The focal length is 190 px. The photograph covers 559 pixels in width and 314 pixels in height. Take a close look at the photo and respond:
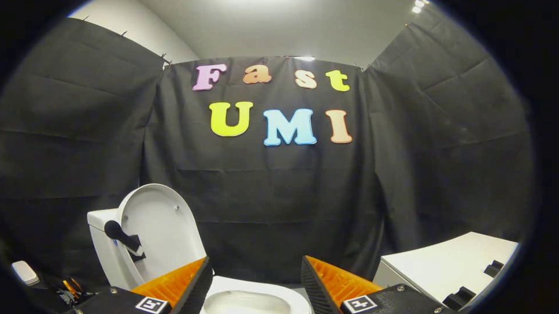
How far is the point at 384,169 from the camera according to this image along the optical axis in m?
0.987

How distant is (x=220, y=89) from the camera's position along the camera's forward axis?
4.569 ft

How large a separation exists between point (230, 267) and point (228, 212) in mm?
482

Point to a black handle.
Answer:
(123, 238)

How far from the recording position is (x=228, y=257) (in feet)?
3.560

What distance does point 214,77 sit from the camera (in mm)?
1414

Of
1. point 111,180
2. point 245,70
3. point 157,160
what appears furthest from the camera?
point 245,70

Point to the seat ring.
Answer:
[287, 296]

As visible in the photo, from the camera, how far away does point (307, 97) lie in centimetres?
136.8

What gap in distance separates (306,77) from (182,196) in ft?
4.730

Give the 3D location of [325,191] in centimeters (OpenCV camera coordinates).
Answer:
(31.0, 25.5, 119.3)

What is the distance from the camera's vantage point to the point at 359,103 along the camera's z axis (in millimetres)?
1336

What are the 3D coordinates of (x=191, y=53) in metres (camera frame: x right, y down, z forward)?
(-1.269, -1.889, 2.171)

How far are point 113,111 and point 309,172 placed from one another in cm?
147.6

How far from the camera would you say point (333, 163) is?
1.227m

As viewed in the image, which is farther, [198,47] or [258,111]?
[198,47]

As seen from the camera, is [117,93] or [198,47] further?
[198,47]

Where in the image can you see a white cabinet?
(447,265)

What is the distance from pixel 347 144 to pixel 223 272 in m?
1.396

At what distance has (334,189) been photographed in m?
1.191
